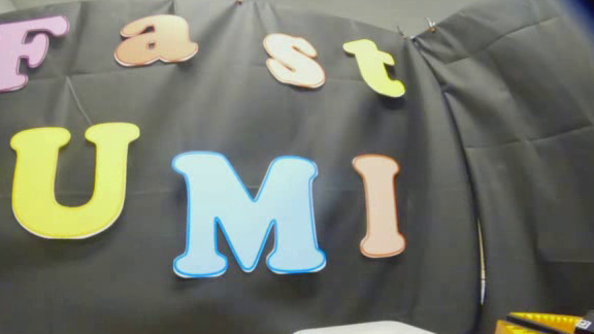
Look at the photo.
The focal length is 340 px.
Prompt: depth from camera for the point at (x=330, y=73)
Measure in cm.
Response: 102.1

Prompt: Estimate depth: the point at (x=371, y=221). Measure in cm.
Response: 92.2

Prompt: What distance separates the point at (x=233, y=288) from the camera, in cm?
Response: 72.0

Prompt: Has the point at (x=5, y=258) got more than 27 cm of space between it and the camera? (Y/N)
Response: Y

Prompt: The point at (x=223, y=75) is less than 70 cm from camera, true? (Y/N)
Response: N

